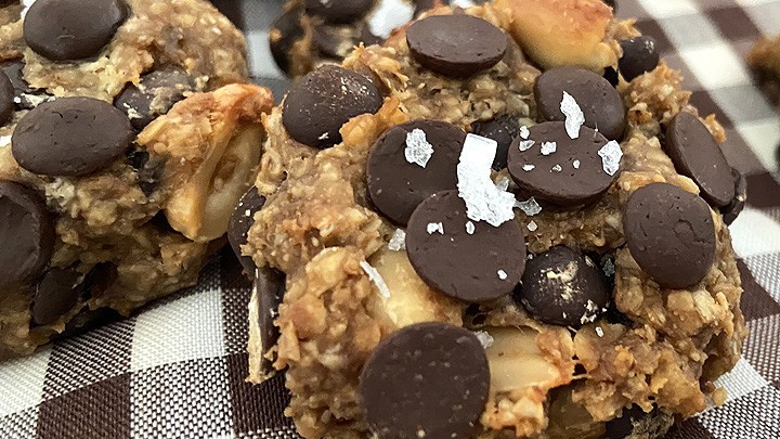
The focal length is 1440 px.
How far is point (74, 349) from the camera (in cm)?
14.9
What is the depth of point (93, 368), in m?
0.146
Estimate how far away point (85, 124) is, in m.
0.143
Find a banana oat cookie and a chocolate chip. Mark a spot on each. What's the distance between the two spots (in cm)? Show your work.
Banana oat cookie: at (495, 237), depth: about 13.5 cm
Chocolate chip: at (425, 387), depth: about 13.0 cm
Difference in the image plane: about 1.5 cm
Depth difference = 13.5 - 13.0 = 0.5 cm
Straight-line distance = sqrt(difference in the image plane^2 + depth difference^2) = sqrt(1.5^2 + 0.5^2) = 1.6 cm
